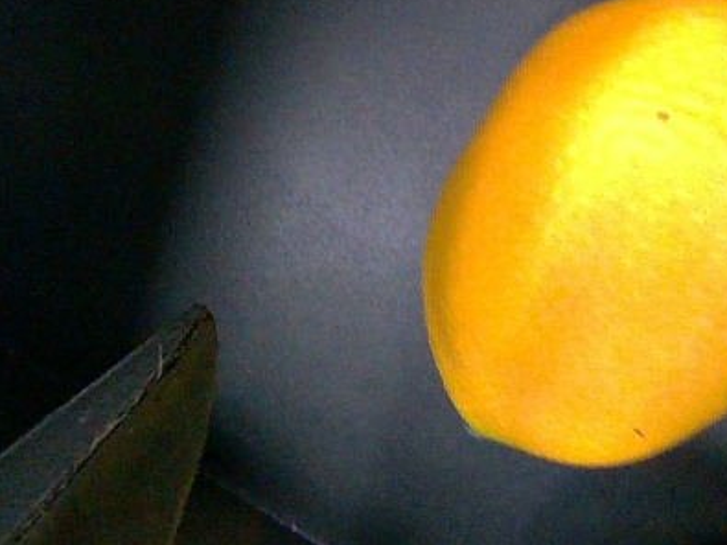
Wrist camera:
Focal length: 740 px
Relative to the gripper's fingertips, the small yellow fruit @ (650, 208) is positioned 2 cm right, 2 cm up and 1 cm forward.
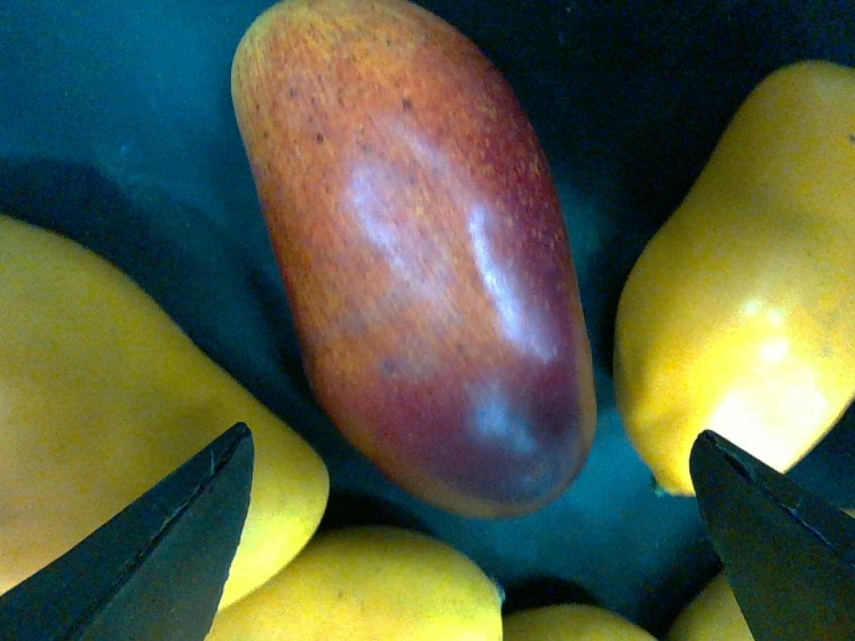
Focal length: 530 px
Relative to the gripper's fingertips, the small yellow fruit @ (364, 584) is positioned 2 cm left, 5 cm down and 0 cm forward.
